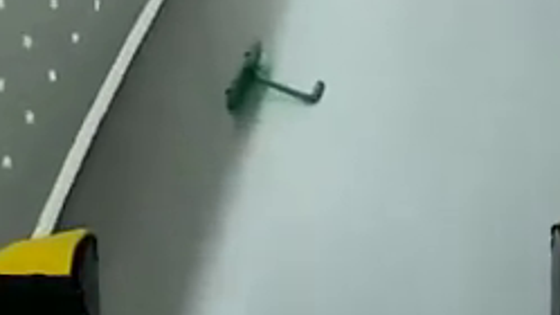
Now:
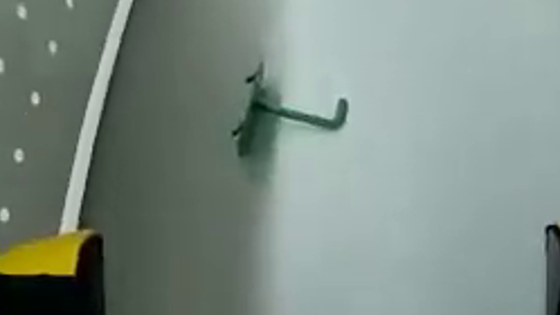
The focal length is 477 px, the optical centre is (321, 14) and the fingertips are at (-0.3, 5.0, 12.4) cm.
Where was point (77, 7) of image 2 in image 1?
[103, 11]
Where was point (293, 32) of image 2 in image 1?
[295, 20]
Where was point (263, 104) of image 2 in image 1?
[256, 75]
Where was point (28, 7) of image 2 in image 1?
[59, 1]
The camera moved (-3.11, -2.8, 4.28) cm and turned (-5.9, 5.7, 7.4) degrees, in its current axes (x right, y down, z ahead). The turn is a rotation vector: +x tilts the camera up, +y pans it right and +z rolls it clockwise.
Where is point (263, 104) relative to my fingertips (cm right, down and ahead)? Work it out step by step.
Same point in image 1: (256, 75)
Lens distortion: small
With the camera's turn undone = (256, 75) rotated by (5.9, -5.7, -7.4) degrees = (213, 37)
Shift in y = 37 - 104 = -67 px
Pixels from centre = 37 - 14 = 23 px
Depth = (focal length * move down - pixels from centre * move ahead) / shift = (477 * (-2.8) - 23 * 4.28) / (-67) = (-1335.6 - 98.44) / (-67) = -1434.04 / (-67) = 21.4 cm
Right of the camera = (x - centre x) * depth / focal length = (263 - 321) * 21.4 / 477 = -2.6 cm
Down from the camera = (y - centre y) * depth / focal length = (104 - 14) * 21.4 / 477 = 4.0 cm
From the fingertips = (right, down, depth) - fingertips = (-2.6, 4.0, 21.4) - (-0.3, 5.0, 12.4) = (-2.3, -1.0, 9.0) cm
Between the fingers? no
